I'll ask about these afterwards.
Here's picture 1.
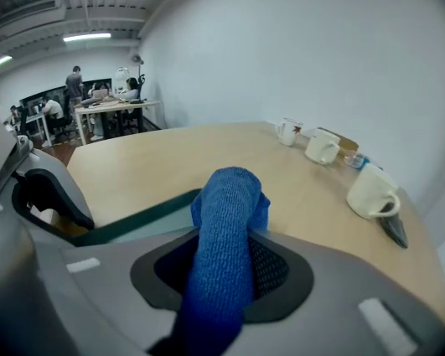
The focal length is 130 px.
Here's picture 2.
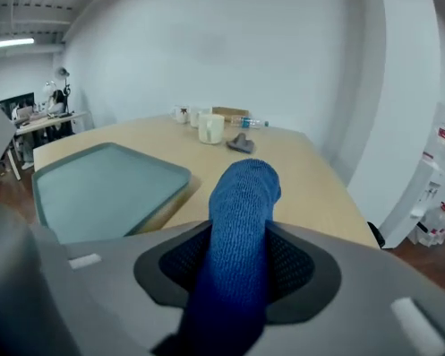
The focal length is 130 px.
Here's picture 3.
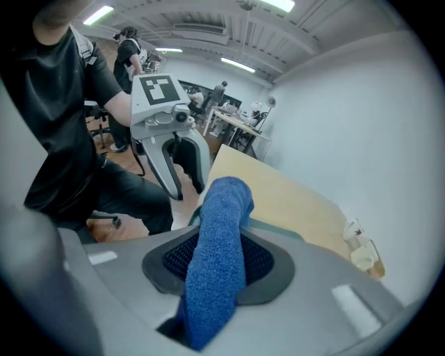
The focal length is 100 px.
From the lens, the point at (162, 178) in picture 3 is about one hundred twenty-three millimetres away.
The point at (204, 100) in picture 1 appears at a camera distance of one thousand two hundred twenty-eight millimetres.
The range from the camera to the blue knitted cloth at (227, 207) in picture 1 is ninety-nine millimetres.
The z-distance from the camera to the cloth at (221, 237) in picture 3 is seventy-three millimetres.
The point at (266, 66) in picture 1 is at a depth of six hundred forty-five millimetres.
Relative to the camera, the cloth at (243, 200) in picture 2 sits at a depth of one hundred one millimetres.
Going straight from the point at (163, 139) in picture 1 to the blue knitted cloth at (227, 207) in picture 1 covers three hundred fourteen millimetres.
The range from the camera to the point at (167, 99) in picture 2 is one thousand forty-five millimetres.
